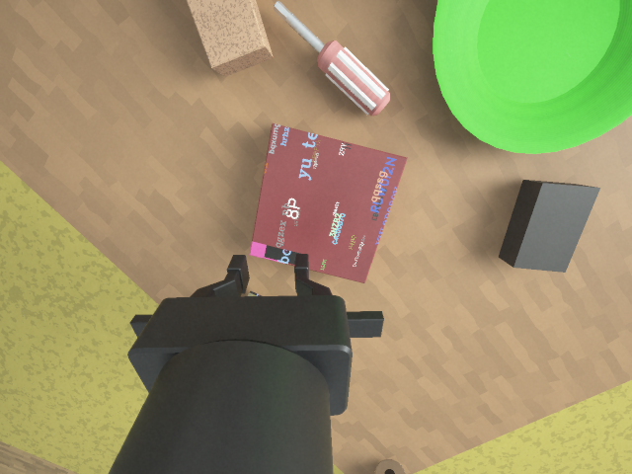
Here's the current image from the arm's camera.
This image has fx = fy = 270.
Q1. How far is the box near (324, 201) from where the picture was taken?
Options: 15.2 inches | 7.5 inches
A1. 7.5 inches

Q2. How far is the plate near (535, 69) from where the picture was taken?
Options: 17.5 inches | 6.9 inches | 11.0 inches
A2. 6.9 inches

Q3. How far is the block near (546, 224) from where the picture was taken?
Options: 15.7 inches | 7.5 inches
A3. 7.5 inches

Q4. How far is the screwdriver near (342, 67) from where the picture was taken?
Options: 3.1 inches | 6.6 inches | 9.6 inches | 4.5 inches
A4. 6.6 inches

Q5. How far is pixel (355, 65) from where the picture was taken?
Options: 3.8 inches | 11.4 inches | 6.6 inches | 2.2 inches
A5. 6.6 inches

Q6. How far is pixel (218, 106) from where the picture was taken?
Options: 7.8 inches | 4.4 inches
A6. 7.8 inches

